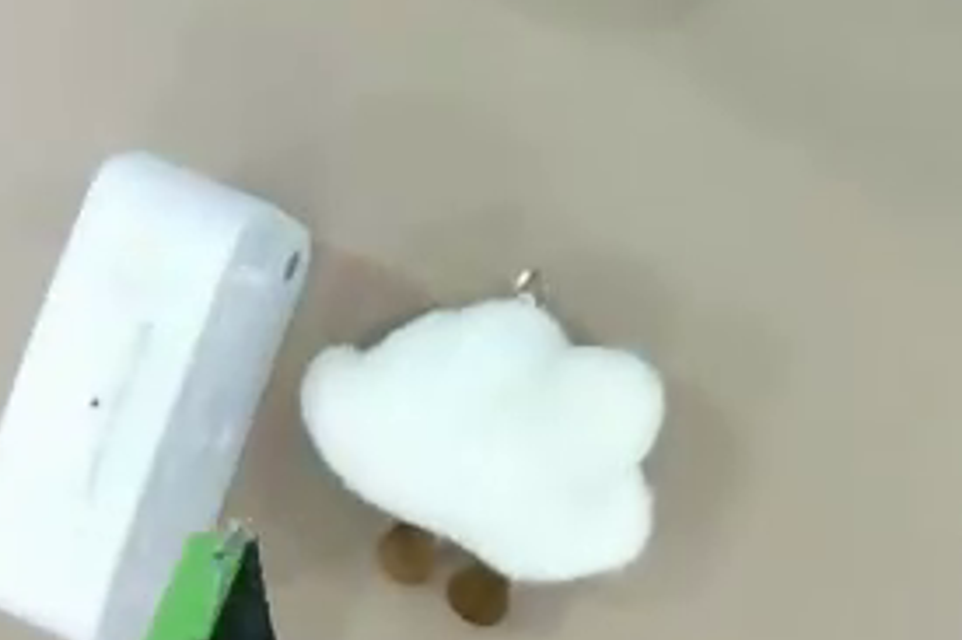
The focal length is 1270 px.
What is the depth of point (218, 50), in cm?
40.0
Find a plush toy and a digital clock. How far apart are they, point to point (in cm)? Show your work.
Plush toy: at (494, 438), depth ≈ 33.3 cm
Digital clock: at (134, 393), depth ≈ 30.9 cm
Gap in the image plane ≈ 9.3 cm
Depth gap = 33.3 - 30.9 = 2.4 cm
Total distance = √(gap in the image plane² + depth gap²) = √(9.3² + 2.4²) = 9.6 cm
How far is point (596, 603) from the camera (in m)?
0.359
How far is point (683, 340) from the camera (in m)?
0.373
